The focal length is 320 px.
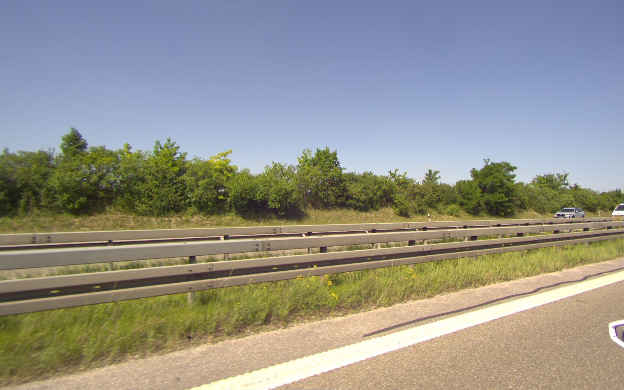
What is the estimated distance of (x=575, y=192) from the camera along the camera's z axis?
75.7m

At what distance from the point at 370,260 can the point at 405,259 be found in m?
0.78

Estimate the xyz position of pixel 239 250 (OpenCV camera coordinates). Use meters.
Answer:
(-1.01, 0.69, 4.29)

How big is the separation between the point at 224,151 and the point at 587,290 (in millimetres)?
32694

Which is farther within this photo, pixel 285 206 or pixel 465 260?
pixel 285 206

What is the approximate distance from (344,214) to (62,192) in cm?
2658

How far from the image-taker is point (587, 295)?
5058mm

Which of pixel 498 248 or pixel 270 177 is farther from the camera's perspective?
pixel 270 177

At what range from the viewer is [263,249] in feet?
14.9

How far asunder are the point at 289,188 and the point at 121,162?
15220 mm

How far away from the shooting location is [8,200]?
23675 mm

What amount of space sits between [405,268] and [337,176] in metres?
34.3

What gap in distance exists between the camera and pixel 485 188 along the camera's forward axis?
53.1 m

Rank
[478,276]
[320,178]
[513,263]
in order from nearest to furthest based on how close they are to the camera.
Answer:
[478,276], [513,263], [320,178]

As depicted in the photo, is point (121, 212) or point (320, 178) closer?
point (121, 212)

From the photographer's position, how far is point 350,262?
4.95 m

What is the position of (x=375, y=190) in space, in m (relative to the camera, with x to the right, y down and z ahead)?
(8.26, -0.82, 43.32)

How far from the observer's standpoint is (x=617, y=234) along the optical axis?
11.2m

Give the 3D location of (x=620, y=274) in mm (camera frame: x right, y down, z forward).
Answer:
(6353, 1531, 6632)

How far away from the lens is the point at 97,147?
27747 millimetres

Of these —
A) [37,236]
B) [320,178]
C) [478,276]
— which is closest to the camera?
[37,236]

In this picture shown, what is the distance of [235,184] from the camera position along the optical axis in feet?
98.6

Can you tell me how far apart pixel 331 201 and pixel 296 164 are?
614 cm
